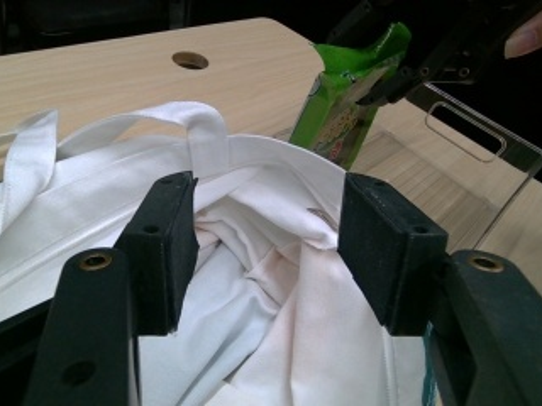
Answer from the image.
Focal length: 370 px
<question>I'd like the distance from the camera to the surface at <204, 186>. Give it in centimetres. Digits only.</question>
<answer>23.4</answer>
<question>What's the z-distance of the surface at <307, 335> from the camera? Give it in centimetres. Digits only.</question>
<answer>22.4</answer>
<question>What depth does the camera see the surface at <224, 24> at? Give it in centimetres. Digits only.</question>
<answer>59.2</answer>
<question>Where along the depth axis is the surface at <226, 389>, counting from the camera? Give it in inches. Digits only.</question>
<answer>8.1</answer>
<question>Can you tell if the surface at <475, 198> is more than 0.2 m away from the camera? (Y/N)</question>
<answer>Y</answer>
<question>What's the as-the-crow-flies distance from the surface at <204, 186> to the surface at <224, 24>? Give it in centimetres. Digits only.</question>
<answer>45.7</answer>
